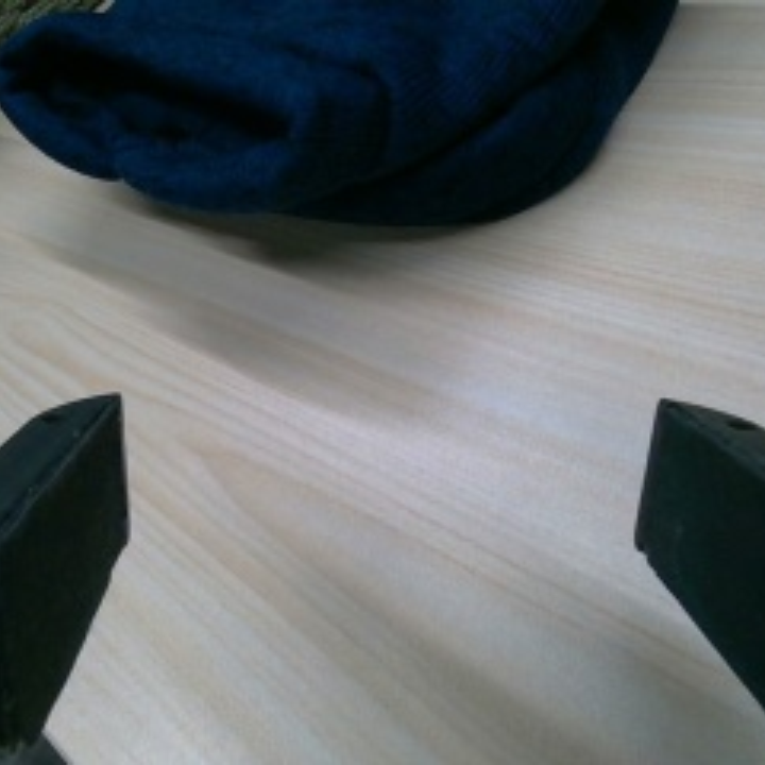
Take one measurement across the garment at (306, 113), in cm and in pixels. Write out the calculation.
Real size ≈ 18.8 cm
Endpoints: (4, 113), (619, 113)
Size in pixels = 619 - 4 = 615 px
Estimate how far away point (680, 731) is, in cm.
10.7
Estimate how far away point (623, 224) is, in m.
0.167
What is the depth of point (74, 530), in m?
0.078
